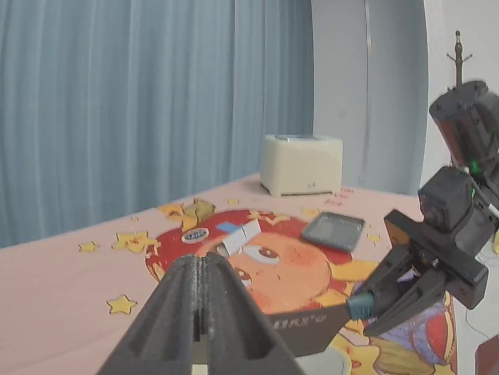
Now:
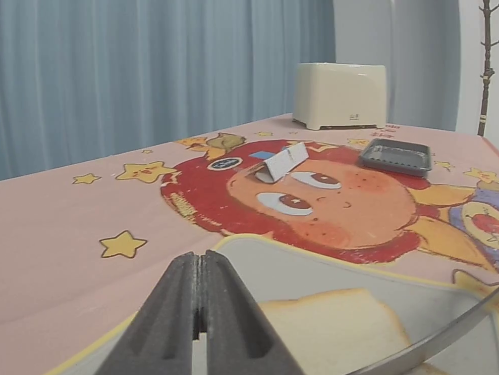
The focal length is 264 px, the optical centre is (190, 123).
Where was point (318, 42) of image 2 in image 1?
[296, 91]
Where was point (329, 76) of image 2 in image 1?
[291, 151]
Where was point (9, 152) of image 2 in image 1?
[6, 198]
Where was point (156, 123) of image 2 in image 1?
[140, 176]
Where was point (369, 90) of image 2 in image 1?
[326, 162]
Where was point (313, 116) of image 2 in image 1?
[275, 185]
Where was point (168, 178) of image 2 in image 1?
[151, 249]
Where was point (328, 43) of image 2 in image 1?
[306, 91]
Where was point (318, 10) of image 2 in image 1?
[298, 61]
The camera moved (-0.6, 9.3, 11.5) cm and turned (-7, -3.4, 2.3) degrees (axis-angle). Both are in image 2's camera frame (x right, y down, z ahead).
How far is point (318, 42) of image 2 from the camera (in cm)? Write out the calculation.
In image 1: (296, 91)
Lens distortion: too large to triangulate
Depth by eye ≈ 219.3 cm
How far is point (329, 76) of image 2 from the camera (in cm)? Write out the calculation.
In image 1: (291, 151)
Lens distortion: too large to triangulate
Depth by eye ≈ 56.6 cm
